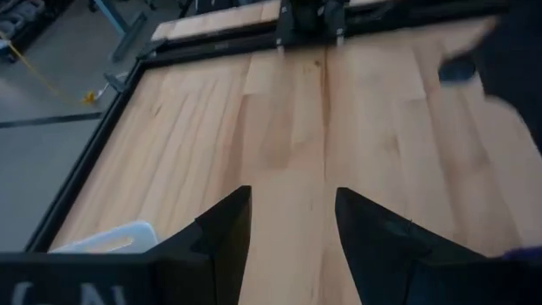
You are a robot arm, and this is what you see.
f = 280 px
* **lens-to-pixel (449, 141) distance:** 0.3 m.
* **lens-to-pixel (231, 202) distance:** 0.1 m.
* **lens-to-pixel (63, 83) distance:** 2.7 m.
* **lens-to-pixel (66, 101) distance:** 2.5 m.
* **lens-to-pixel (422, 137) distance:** 0.4 m.
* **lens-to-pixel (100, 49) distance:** 3.0 m.
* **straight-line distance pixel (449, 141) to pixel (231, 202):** 0.3 m.
